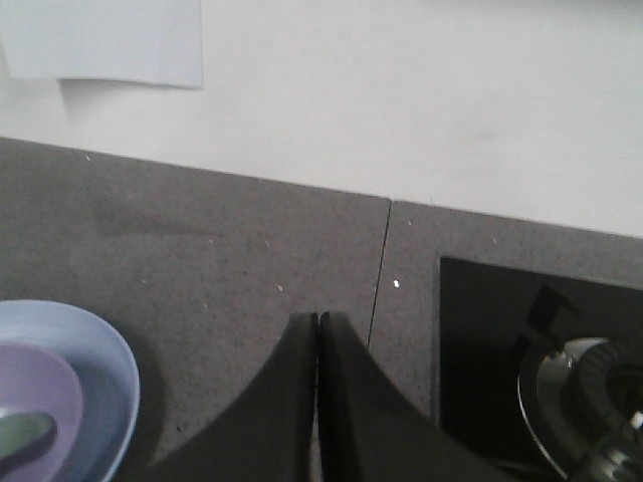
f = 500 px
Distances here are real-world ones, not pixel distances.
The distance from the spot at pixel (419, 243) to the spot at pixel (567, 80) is 21.4 cm.
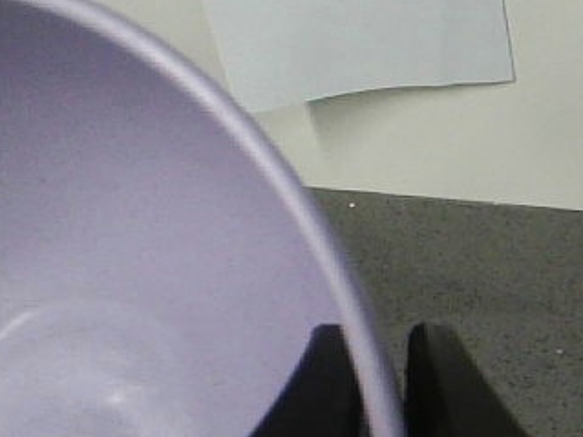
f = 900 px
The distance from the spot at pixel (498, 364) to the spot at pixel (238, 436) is 43.3 cm.
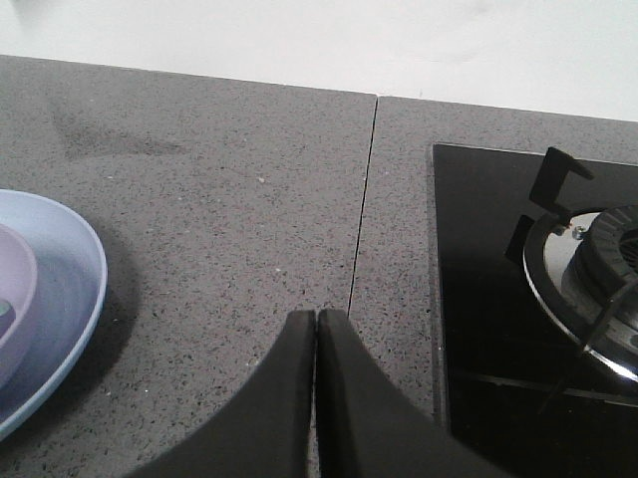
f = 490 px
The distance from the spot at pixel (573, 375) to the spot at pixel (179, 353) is 22.4 cm.
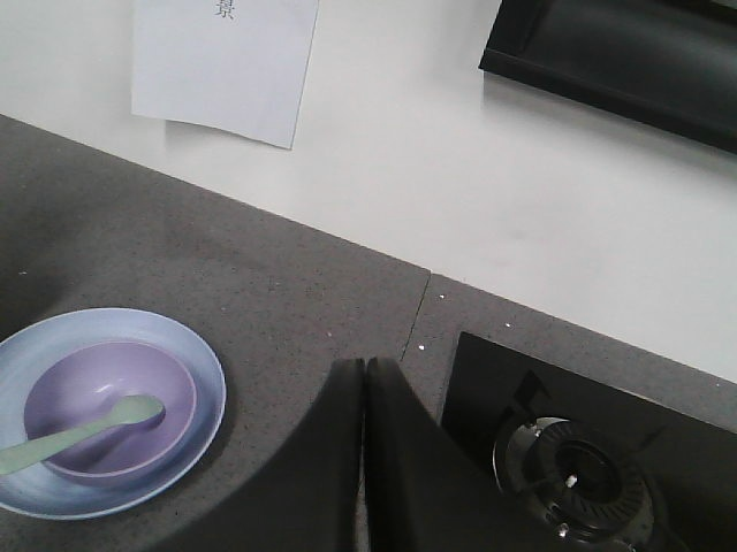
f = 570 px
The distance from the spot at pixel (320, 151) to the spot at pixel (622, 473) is 50.6 cm.
